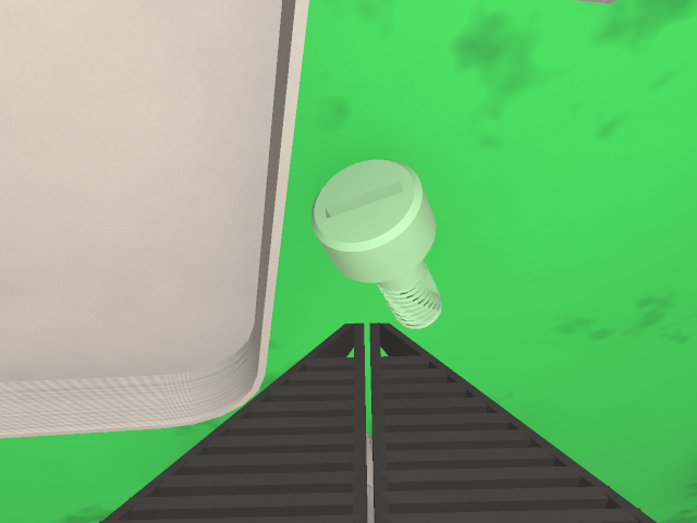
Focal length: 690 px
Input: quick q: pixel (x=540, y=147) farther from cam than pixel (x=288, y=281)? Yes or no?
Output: no
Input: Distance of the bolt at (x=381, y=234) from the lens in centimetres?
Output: 16.9 cm
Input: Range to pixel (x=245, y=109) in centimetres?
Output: 16.6 cm
